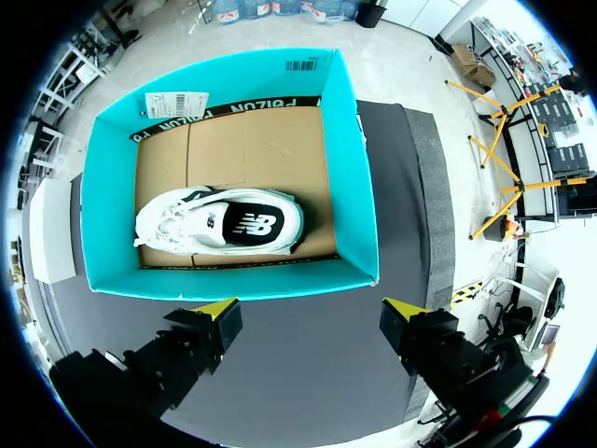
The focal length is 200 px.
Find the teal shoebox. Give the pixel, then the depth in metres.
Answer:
[354, 167], 0.202 metres

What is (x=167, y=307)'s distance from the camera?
0.966 feet

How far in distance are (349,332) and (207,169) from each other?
0.399 meters

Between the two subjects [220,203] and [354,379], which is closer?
[220,203]

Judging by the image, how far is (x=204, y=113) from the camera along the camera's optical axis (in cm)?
26.7

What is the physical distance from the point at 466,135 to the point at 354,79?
1148 mm

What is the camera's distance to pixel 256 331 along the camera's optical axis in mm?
317

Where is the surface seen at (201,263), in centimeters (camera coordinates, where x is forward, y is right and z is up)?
(29.8, -19.2, -5.9)

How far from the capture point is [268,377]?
0.321 meters

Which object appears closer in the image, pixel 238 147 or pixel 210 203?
pixel 210 203

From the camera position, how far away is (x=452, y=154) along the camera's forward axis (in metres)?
1.200

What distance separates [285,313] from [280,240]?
0.163 meters

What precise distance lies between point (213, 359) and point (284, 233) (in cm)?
16.9

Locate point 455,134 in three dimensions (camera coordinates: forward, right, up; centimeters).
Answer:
(121.0, 124.8, 82.3)

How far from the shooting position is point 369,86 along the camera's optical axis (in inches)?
44.05

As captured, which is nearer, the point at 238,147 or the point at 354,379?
the point at 238,147

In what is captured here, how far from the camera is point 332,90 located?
0.222 meters

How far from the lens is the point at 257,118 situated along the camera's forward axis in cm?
30.4
